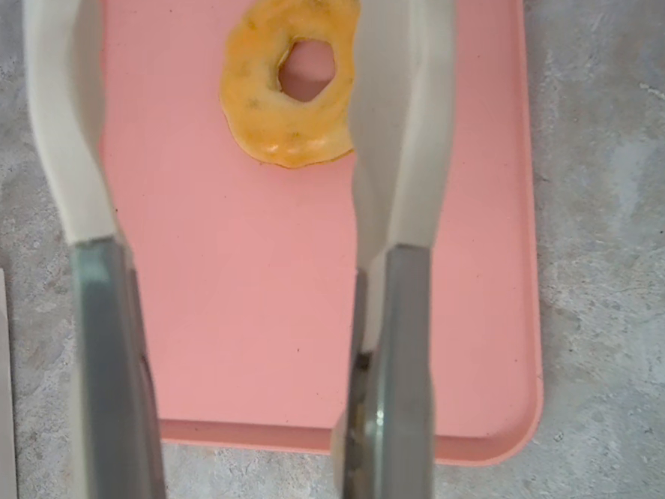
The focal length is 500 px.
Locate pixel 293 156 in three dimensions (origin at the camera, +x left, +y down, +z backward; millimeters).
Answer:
(25, -48, -287)

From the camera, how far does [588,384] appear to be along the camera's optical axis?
26.9 cm

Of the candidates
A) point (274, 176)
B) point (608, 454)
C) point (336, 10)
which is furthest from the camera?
point (274, 176)

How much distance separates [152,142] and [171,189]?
35mm

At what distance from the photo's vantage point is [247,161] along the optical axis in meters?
0.314

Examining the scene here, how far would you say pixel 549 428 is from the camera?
0.269m

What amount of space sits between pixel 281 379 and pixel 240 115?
0.146 metres

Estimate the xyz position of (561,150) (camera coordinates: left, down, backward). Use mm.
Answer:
(-116, -47, -284)

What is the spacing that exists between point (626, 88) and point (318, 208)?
166 mm

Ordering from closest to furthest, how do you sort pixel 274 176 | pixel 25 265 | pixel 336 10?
pixel 336 10 < pixel 274 176 < pixel 25 265

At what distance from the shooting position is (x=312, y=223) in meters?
0.301

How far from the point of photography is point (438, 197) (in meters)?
0.075

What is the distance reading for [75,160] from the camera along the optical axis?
68 mm

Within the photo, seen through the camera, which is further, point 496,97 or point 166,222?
point 166,222

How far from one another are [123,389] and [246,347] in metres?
0.240

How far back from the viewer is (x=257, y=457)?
0.295 metres

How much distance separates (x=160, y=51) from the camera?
0.336 metres

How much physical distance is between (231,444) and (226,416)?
1.8 cm

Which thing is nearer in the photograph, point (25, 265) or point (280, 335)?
point (280, 335)

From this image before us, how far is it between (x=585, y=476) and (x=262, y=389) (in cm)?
17.1

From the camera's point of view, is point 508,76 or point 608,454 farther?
point 508,76

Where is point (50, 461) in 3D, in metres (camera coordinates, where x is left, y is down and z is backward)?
(0.197, 0.137, -0.322)

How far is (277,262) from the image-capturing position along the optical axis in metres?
0.303
